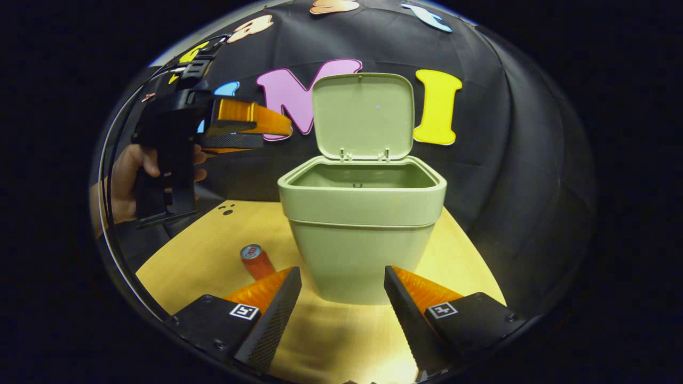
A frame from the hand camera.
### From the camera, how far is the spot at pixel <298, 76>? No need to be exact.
16 inches

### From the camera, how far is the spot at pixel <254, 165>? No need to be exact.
24 inches

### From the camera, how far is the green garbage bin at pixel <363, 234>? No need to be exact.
7 inches

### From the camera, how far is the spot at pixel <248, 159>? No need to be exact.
24 inches

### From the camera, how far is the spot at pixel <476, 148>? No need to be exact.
18 inches

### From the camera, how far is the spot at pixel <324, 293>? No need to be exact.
11 inches

